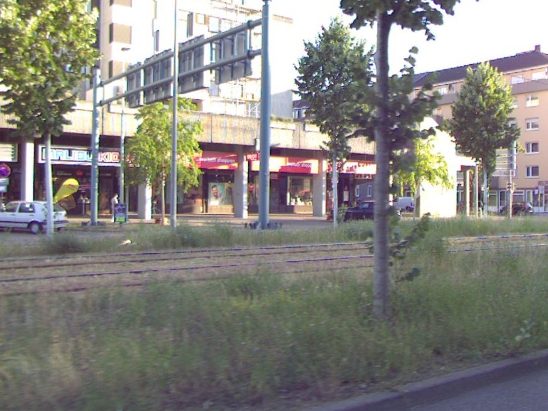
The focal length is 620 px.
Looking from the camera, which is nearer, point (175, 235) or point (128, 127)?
point (175, 235)

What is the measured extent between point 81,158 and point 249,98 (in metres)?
32.1

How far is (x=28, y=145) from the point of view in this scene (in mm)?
34991

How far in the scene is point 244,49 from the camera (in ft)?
65.2

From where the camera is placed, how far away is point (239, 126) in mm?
41287

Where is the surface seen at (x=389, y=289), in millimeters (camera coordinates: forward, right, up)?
(6440, 1203, -836)

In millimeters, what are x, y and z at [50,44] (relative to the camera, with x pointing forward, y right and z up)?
(15413, -5539, 3839)

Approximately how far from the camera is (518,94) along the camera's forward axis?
74.1 m

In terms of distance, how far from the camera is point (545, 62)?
72.5 metres

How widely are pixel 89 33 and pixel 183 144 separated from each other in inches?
707

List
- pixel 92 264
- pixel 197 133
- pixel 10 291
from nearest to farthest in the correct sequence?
pixel 10 291
pixel 92 264
pixel 197 133

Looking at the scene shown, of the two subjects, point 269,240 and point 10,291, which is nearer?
point 10,291

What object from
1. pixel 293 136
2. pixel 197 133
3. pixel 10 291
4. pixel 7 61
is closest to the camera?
pixel 10 291

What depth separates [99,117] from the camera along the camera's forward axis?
3570 cm

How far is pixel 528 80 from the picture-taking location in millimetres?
72564

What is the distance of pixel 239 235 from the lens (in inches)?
673

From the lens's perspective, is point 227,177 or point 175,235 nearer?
point 175,235

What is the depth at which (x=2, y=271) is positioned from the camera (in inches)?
395

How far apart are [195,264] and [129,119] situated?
2737 cm

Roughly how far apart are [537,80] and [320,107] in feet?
195

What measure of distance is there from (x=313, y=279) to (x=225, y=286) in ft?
4.22

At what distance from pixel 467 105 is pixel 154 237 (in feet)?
56.6

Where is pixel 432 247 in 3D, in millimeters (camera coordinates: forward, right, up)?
(10658, 2736, -691)
